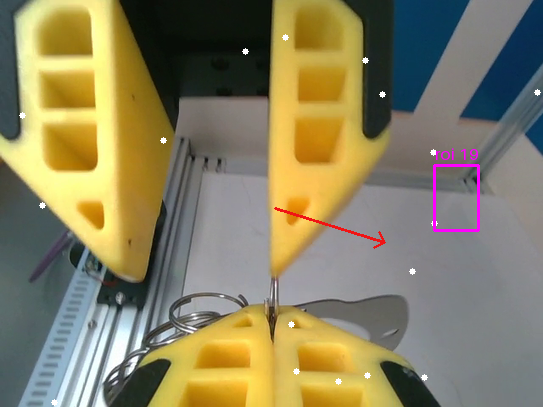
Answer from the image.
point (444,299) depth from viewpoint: 57.8 cm
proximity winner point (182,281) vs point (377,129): Point (377,129)
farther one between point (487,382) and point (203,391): Point (487,382)
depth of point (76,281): 51.6 cm
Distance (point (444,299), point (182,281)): 44.9 cm
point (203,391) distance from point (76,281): 54.7 cm
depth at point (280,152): 6.9 cm
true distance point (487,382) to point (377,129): 59.3 cm
